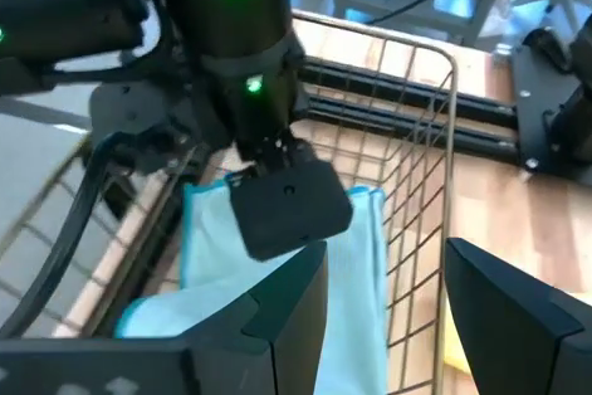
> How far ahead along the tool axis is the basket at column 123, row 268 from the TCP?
16.4 cm
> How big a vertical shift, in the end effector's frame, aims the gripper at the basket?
down: 10.4 cm
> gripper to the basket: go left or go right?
left
